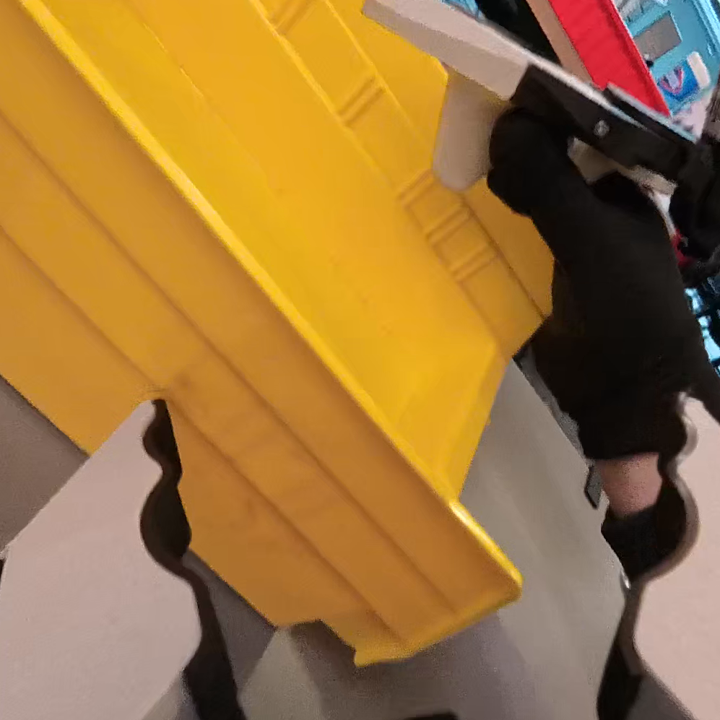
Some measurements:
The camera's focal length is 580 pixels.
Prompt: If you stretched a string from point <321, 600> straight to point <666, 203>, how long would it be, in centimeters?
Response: 26.2cm

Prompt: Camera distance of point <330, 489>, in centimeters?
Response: 14.3cm

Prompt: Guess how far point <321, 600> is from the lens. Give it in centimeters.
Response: 17.0cm

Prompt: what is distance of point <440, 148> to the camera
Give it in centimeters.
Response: 26.3cm

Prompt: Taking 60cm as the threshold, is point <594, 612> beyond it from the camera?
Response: no

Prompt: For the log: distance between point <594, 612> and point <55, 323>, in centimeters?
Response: 36.1cm

